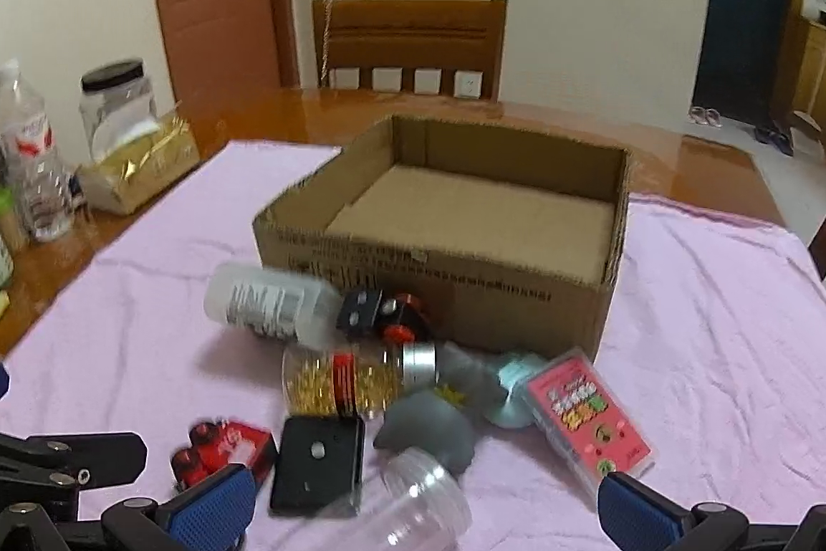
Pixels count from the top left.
Question: Using only one horizontal arrow key, which one, right or left, walks a crosshair from the red toy truck onto the gold-filled jar?
Answer: Right

Question: If you faced the camera, which of your ears, left or right, would be farther from the gold tissue pack?
Answer: Left

Question: If the image is read out row by row starting from the top, is the gold-filled jar reached after the gold tissue pack?
Answer: Yes

Question: If a scanner read this picture from top to bottom, which of the red toy truck or the white bottle near x=268, y=302 would get scanned first?
Answer: The white bottle

Question: If a ripple spread out evenly in all directions from the camera, which object would it pass second, the gold tissue pack or the grey toy?
Answer: The gold tissue pack

Question: If a printed copy of the photo were rotated by 180 degrees twice, where would the red toy truck be, right or left?
Answer: Left

